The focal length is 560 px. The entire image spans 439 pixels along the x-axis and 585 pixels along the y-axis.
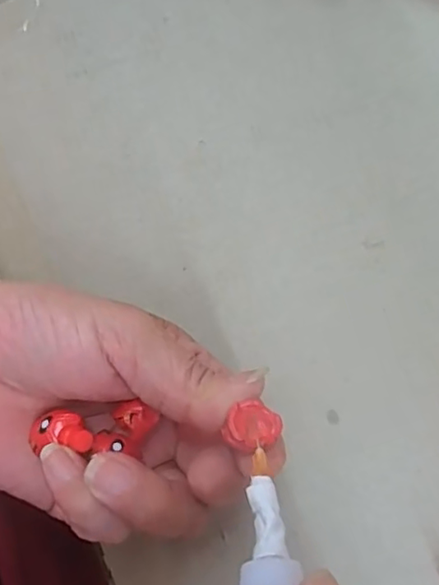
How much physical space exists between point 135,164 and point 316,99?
0.312ft

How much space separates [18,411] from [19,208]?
0.112 meters

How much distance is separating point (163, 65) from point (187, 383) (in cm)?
16.7

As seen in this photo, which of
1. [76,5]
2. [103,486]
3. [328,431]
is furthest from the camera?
[76,5]

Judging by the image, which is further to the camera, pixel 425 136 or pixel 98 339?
pixel 425 136

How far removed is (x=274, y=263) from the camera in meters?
0.266

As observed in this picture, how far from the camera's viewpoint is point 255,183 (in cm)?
26.9

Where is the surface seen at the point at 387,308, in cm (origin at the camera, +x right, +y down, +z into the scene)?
(7.8, 0.7, 26.4)

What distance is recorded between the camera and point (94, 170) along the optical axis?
0.875ft

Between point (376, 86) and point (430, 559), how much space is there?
0.218 metres

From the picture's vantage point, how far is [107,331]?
18.7cm

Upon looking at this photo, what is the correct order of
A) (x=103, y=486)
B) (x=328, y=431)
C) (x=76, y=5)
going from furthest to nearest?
(x=76, y=5) → (x=328, y=431) → (x=103, y=486)

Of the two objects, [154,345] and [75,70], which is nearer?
[154,345]

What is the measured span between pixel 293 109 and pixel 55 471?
0.195 m

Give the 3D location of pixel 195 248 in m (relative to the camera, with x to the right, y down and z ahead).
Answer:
(-0.012, -0.021, 0.265)

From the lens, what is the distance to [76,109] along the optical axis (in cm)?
27.0

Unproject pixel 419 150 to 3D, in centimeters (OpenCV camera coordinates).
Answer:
(9.8, -7.0, 27.6)

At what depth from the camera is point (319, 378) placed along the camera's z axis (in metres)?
0.258

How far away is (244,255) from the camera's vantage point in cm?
26.6

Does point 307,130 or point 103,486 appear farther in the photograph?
point 307,130

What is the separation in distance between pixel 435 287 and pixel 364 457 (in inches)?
3.32

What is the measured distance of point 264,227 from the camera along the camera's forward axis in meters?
0.268

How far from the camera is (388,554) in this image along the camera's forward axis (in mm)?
246
